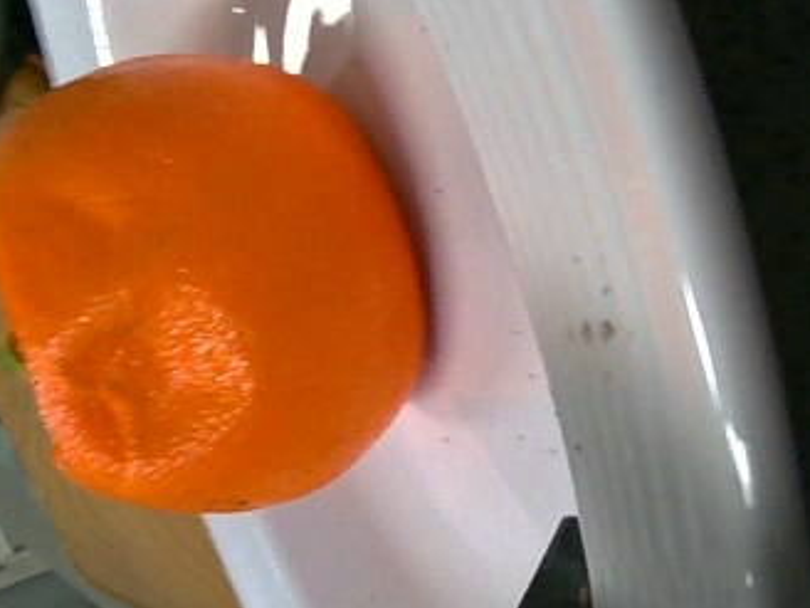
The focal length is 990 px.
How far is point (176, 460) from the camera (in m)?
0.133
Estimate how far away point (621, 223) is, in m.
0.062
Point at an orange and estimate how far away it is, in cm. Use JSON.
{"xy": [196, 243], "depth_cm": 12.8}
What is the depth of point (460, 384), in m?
0.162
